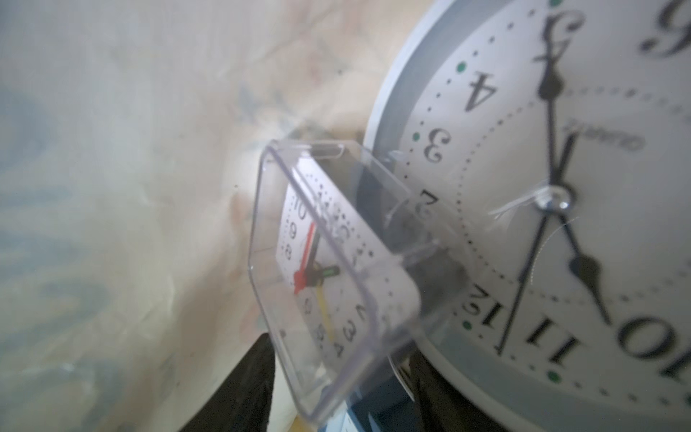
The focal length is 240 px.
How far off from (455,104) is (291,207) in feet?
0.234

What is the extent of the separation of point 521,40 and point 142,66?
115 millimetres

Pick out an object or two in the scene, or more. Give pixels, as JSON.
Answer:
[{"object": "big blue-grey square clock", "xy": [560, 187]}, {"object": "small clear-cased alarm clock", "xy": [328, 269]}]

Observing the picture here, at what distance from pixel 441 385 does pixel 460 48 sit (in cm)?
10.1

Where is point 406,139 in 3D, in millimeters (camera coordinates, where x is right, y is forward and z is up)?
(27, 101, 28)

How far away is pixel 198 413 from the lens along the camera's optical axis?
60 mm

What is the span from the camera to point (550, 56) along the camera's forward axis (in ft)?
0.235

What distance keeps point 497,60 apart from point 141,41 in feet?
0.355

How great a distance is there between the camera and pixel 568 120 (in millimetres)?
70

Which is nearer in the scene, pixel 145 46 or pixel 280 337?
pixel 145 46

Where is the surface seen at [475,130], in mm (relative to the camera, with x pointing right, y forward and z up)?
(46, 83, 26)

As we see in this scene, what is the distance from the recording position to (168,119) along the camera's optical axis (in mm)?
81

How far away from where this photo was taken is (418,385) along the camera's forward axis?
85 millimetres

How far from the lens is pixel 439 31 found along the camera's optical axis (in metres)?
0.084

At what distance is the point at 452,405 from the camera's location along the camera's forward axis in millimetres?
64

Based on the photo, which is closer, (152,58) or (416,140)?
(152,58)

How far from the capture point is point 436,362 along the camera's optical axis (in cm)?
7.9
